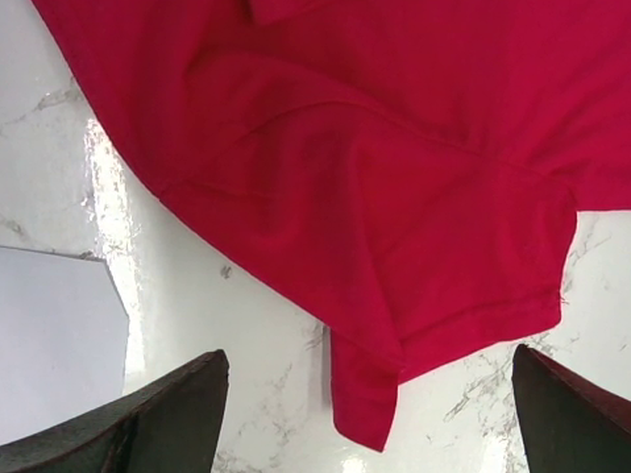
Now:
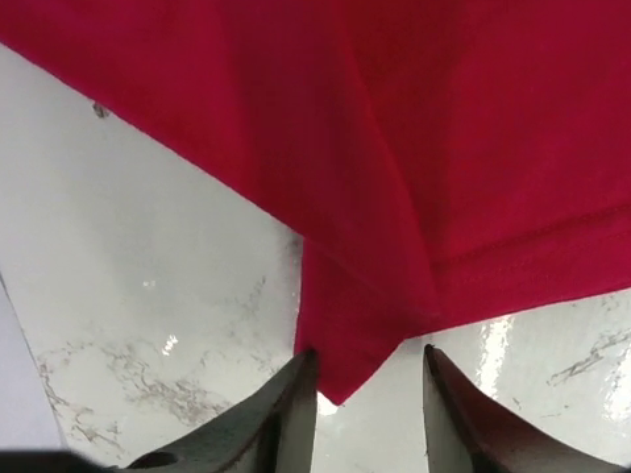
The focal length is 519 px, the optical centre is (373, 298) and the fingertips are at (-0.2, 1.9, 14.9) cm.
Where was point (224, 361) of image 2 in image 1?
[254, 430]
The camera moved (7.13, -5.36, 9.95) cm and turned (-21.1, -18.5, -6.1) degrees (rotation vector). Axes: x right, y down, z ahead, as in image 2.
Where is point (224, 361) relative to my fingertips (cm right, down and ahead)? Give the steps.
Same point in image 1: (254, 430)
Lens distortion: small
Corrected for the turn = (254, 430) rotated by (21.1, 18.5, 6.1) degrees = (423, 230)
Shift in x = 423 - 224 = 199 px
Pixels from centre = 423 - 373 = 50 px
Depth = (focal length × move right - pixels from centre × move ahead) / shift = (519 × 7.13 - 50 × 9.95) / 199 = (3700.47 - 497.5) / 199 = 3202.97 / 199 = 16.1 cm
Right of the camera = (x - centre x) × depth / focal length = (224 - 373) × 16.1 / 519 = -4.6 cm
Down from the camera = (y - centre y) × depth / focal length = (361 - 298) × 16.1 / 519 = 2.0 cm
Offset = (right, down, depth) - fingertips = (-4.6, 2.0, 16.1) - (-0.2, 1.9, 14.9) = (-4.4, 0.1, 1.2) cm
Would the fingertips close on that exact spot? maybe
